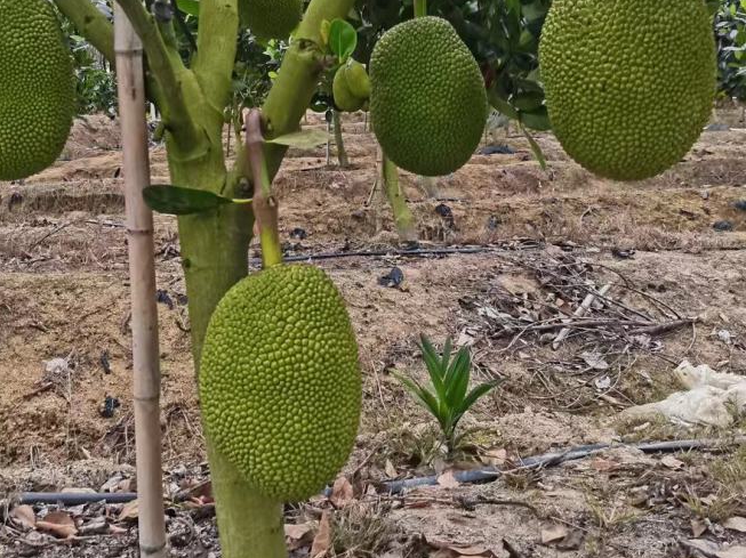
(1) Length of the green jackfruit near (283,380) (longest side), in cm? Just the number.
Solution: 33.0
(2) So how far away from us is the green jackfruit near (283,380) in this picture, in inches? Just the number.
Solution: 66.8
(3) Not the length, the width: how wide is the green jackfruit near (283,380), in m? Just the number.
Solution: 0.227
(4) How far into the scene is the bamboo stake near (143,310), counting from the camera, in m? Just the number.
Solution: 2.186
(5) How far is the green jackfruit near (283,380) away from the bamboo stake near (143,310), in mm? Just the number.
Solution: 552
